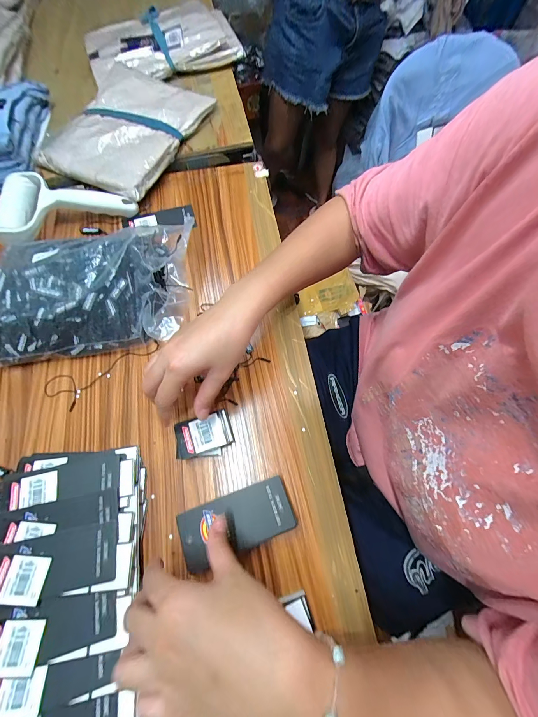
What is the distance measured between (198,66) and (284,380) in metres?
0.64

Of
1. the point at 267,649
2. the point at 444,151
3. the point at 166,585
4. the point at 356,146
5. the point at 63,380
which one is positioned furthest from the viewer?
the point at 356,146

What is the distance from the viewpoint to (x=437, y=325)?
0.23 metres

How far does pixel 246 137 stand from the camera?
0.49m

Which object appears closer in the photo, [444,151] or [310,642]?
[310,642]

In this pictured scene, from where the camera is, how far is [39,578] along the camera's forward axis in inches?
10.15

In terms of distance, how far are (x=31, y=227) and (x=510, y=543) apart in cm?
61.4

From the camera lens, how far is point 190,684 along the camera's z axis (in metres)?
0.17

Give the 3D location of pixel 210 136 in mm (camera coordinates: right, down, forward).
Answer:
(-100, -382, 500)

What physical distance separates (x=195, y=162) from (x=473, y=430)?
0.55 meters

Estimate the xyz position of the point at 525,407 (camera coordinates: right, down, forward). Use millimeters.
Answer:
(161, 31, 182)

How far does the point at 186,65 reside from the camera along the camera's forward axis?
1.824 feet

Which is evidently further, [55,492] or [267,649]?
[55,492]

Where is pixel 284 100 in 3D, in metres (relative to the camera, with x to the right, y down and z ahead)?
(0.051, -0.849, 0.957)

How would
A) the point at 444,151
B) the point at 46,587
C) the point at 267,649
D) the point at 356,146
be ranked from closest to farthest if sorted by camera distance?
1. the point at 267,649
2. the point at 444,151
3. the point at 46,587
4. the point at 356,146

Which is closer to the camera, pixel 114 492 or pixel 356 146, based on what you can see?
pixel 114 492

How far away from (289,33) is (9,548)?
1.26 meters

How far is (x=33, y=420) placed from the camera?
1.119 ft

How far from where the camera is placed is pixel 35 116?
50.6 cm

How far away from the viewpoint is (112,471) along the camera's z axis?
0.30 metres

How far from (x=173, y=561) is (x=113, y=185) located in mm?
503

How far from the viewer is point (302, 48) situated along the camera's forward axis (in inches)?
33.41

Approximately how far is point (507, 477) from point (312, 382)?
0.664 feet
